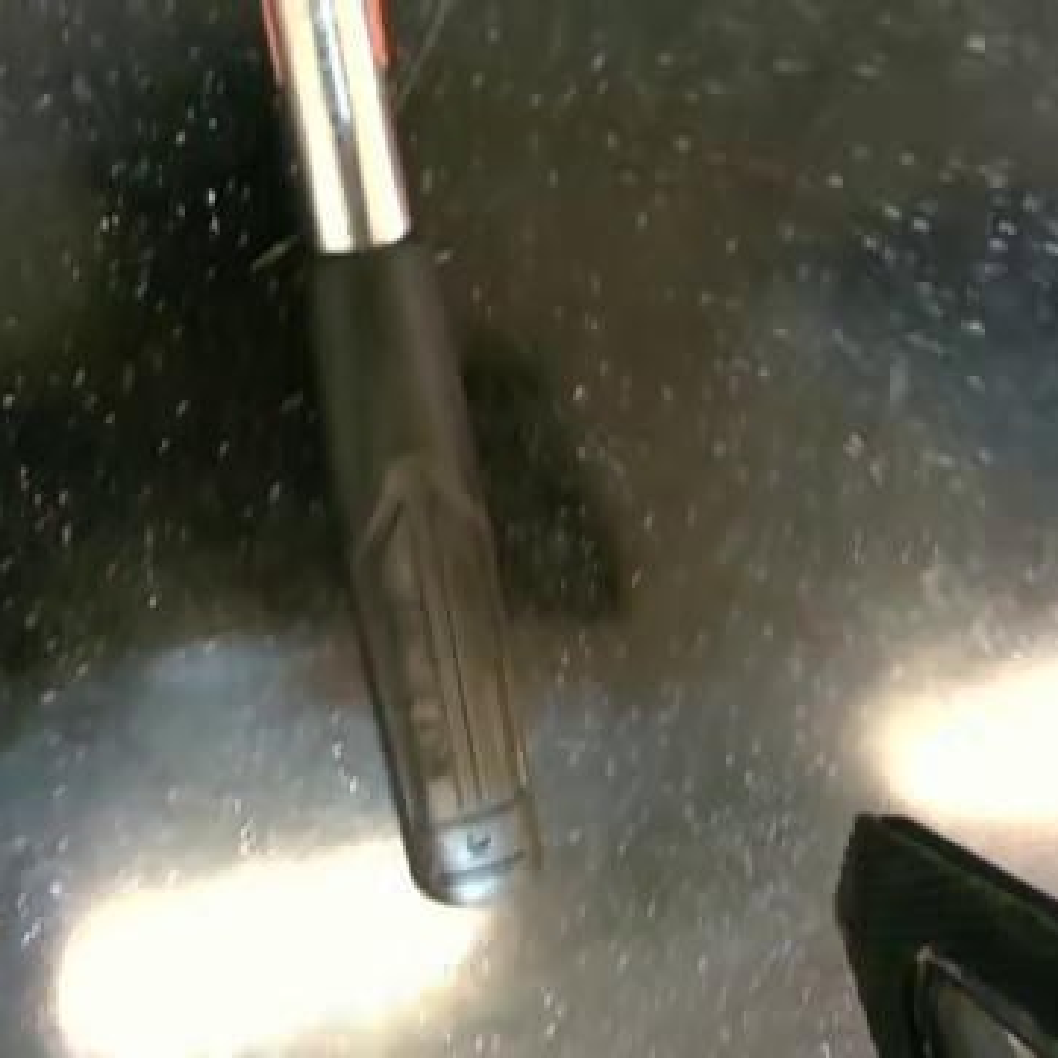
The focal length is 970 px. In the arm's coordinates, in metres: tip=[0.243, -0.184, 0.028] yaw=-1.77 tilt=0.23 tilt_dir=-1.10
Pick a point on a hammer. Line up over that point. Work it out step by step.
Hammer: at (418, 648)
Going straight down, the gripper lands at: (386, 715)
Offset right in the picture ≈ 0.002 m
Offset up in the picture ≈ 0.018 m
Picture right, in the arm's axes = (cos(yaw), sin(yaw)) = (cos(-1.77), sin(-1.77)) = (-0.198, -0.980)
Picture up, in the arm's axes = (-sin(yaw), cos(yaw)) = (0.980, -0.198)
Move = offset right * picture right + offset up * picture up = 0.002 * (-0.198, -0.980) + 0.018 * (0.980, -0.198) = (0.017, -0.006) m
Target = tip + move = (0.243, -0.184) + (0.017, -0.006) = (0.260, -0.190) m
Distance to move = sqrt(0.017^2 + (-0.006)^2) = 0.018 m
Lined up before moving (within 0.02 m)? 0.018 < 0.02, so yes
